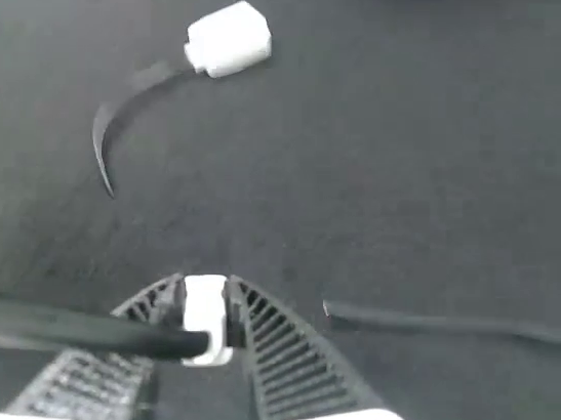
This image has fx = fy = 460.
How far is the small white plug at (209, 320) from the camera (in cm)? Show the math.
Physical span ~ 1.0 cm
Edges: (183, 320), (226, 320)
Span in pixels = 226 - 183 = 43 px
Distance from the camera = focal length * physical span / span in pixels = 460 * 1.0 / 43 = 10.7 cm
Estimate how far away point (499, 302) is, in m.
0.204
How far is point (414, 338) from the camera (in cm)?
19.9
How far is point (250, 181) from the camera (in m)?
0.247
